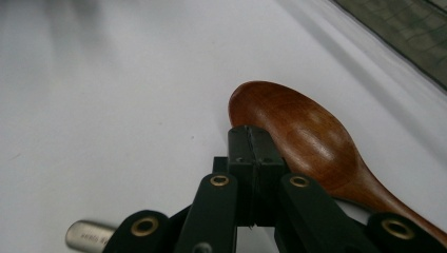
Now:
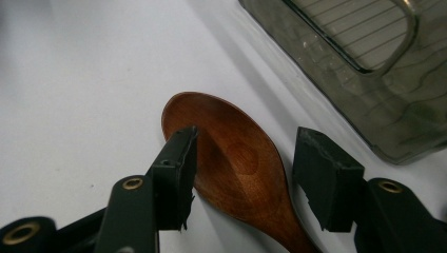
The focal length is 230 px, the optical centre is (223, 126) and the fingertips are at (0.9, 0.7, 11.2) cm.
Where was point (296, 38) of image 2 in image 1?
[378, 9]
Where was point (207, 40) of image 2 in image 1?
[283, 17]
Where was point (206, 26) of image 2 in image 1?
[280, 5]
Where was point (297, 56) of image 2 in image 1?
[376, 26]
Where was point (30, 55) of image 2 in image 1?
[123, 33]
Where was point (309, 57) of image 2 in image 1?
[390, 26]
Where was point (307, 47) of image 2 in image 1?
[390, 17]
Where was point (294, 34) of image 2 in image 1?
[375, 5]
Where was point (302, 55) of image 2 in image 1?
[381, 25]
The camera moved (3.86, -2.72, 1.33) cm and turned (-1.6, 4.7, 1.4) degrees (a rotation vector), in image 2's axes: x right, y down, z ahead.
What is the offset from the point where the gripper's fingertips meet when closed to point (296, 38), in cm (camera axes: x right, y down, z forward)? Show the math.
Match in image 1: (378, 9)
Lens distortion: small
With the camera's turn undone = (378, 9) rotated by (1.6, -4.7, -1.4) degrees = (351, 3)
Parallax in x = 351 - 296 = 55 px
Pixels from centre = 351 - 223 = 128 px
Depth = (focal length · move right - pixels from centre · move ahead) / parallax = (230 · 3.86 - 128 · 1.33) / 55 = (887.8 - 170.24) / 55 = 717.56 / 55 = 13.0 cm
Right of the camera = (x - centre x) · depth / focal length = (296 - 223) · 13.0 / 230 = 4.1 cm
Down from the camera = (y - centre y) · depth / focal length = (38 - 126) · 13.0 / 230 = -5.0 cm
From the fingertips = (right, down, depth) - fingertips = (4.1, -5.0, 13.0) - (0.9, 0.7, 11.2) = (3.2, -5.7, 1.8) cm
Would the fingertips close on that exact spot? no
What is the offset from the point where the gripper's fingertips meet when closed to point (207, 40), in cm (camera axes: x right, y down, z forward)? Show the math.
Match in image 1: (283, 17)
Lens distortion: small
With the camera's turn undone = (283, 17) rotated by (1.6, -4.7, -1.4) degrees = (261, 10)
Parallax in x = 261 - 207 = 54 px
Pixels from centre = 261 - 223 = 38 px
Depth = (focal length · move right - pixels from centre · move ahead) / parallax = (230 · 3.86 - 38 · 1.33) / 54 = (887.8 - 50.54) / 54 = 837.26 / 54 = 15.5 cm
Right of the camera = (x - centre x) · depth / focal length = (207 - 223) · 15.5 / 230 = -1.1 cm
Down from the camera = (y - centre y) · depth / focal length = (40 - 126) · 15.5 / 230 = -5.8 cm
From the fingertips = (right, down, depth) - fingertips = (-1.1, -5.8, 15.5) - (0.9, 0.7, 11.2) = (-2.0, -6.5, 4.3) cm
Would the fingertips close on that exact spot? no
